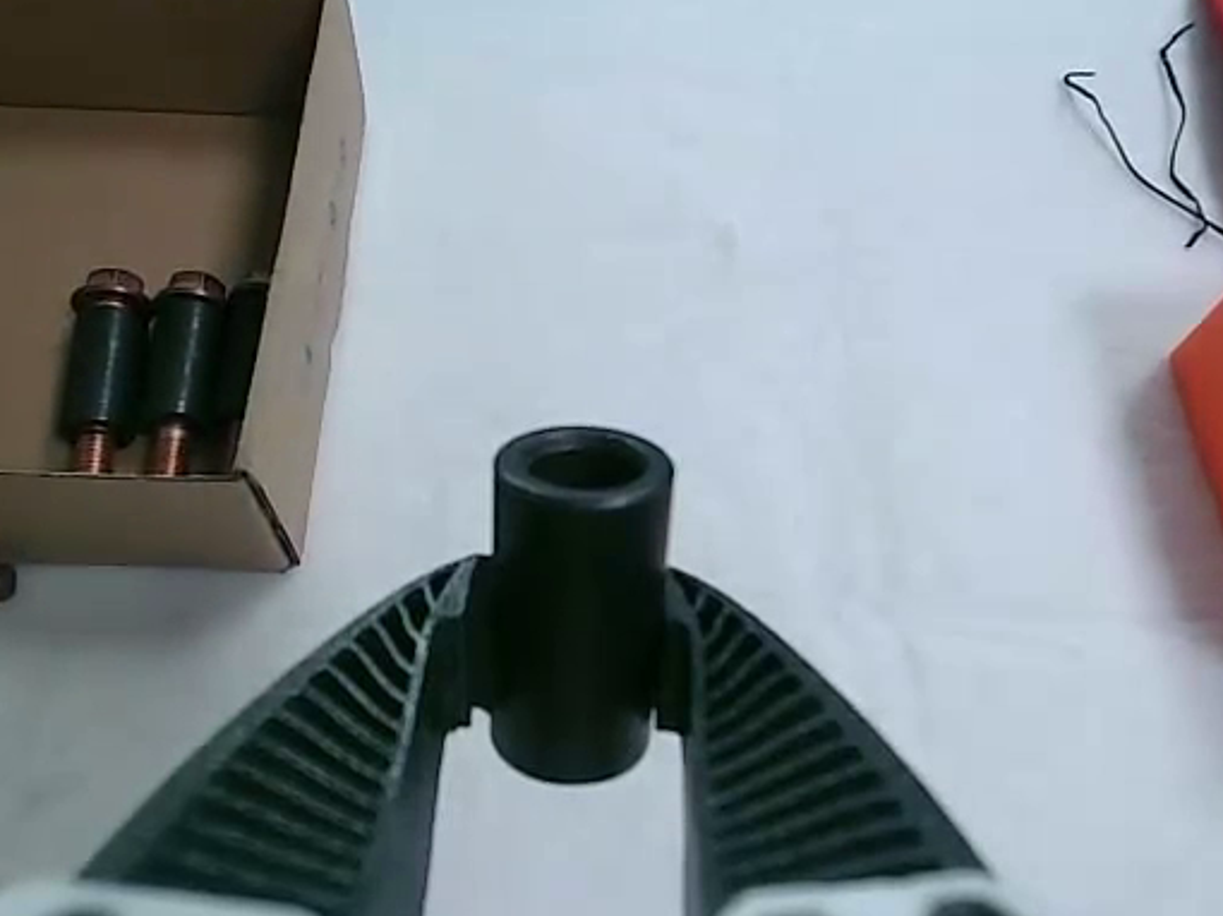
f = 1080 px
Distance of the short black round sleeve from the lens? Depth: 12 cm.
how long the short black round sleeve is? Probably 4 cm.
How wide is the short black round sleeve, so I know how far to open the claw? About 2 cm, judging by the image.
